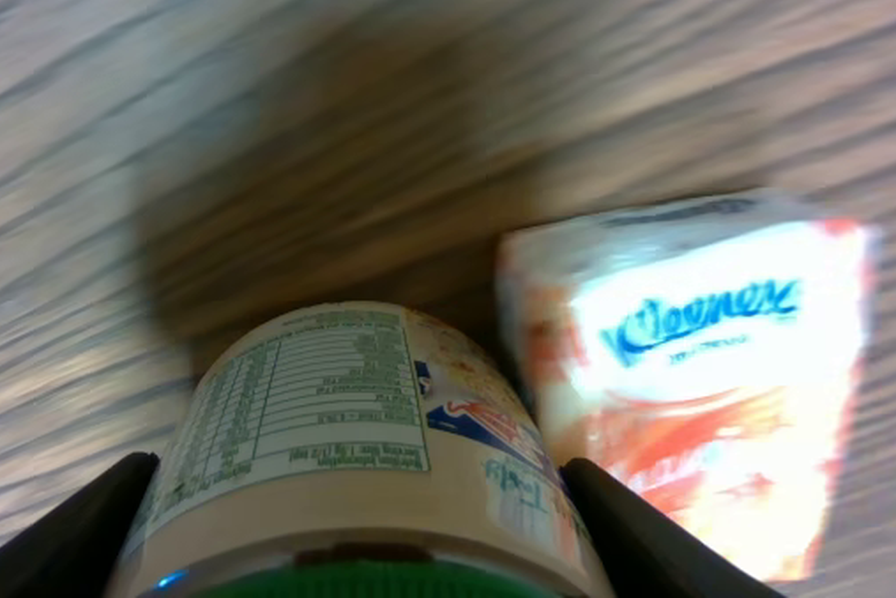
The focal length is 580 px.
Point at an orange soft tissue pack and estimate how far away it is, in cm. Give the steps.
Position in the image: (684, 305)
Edge pixels: (504, 330), (850, 401)
Size in pixels = sqrt((850 - 504)^2 + (401 - 330)^2) = 353 px
Physical size ≈ 6.0 cm
Depth = focal length * physical size / size in pixels = 580 * 6.0 / 353 = 9.9 cm
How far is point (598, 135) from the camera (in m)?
0.10
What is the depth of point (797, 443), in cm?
10.0
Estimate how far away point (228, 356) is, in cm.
9.9
